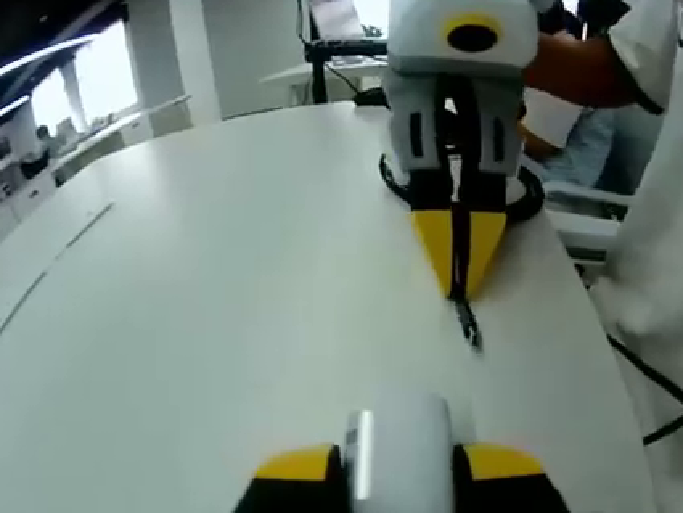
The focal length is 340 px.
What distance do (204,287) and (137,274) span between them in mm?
92

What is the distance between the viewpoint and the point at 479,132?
0.169 m

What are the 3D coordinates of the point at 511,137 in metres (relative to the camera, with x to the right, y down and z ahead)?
(0.093, -0.070, 0.166)

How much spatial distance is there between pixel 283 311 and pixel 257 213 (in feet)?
0.462

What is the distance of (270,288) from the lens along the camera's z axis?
8.57 inches

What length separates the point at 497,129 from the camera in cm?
16.7

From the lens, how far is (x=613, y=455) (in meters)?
0.090

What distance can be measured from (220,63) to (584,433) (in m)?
5.786

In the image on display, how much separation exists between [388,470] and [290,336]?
0.348ft

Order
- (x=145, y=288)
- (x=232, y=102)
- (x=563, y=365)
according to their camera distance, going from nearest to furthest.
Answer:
(x=563, y=365), (x=145, y=288), (x=232, y=102)

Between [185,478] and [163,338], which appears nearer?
[185,478]

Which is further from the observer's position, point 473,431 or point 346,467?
point 473,431

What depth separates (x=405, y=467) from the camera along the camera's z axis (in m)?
0.086

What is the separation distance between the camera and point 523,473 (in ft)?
0.219

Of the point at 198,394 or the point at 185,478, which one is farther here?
the point at 198,394

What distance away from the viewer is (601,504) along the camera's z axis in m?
0.076

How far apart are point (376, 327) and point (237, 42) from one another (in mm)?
5545

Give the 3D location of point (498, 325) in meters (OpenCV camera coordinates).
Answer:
(0.083, 0.036, 0.163)

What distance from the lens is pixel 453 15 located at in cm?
11.5

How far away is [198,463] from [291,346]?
0.262ft

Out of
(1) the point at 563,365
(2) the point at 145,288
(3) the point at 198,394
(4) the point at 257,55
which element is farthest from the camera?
(4) the point at 257,55

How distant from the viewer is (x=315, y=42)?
709 mm

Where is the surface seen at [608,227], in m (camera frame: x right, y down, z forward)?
(0.378, -0.053, 0.376)
